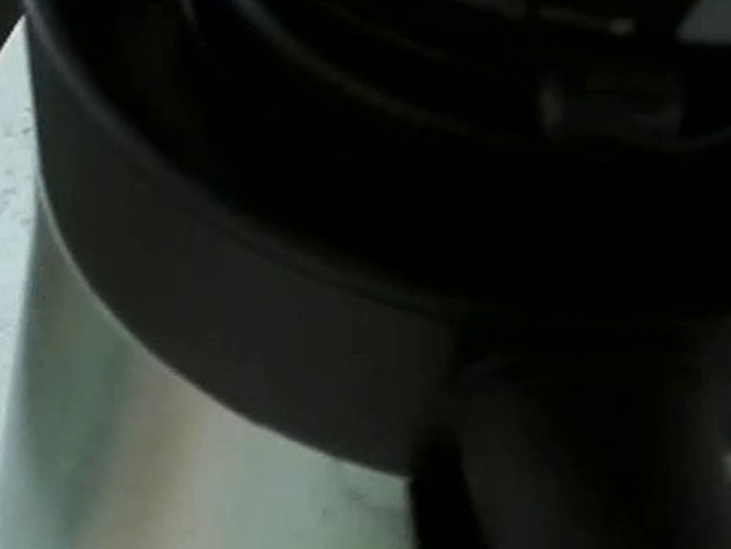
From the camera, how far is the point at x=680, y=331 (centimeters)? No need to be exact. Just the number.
15

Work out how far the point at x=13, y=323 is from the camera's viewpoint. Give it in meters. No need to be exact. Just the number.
0.40

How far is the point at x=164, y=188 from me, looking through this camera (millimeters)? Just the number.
149

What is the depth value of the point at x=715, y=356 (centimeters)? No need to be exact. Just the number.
15

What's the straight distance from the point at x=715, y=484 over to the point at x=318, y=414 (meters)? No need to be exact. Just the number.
0.05

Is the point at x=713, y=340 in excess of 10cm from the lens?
Yep

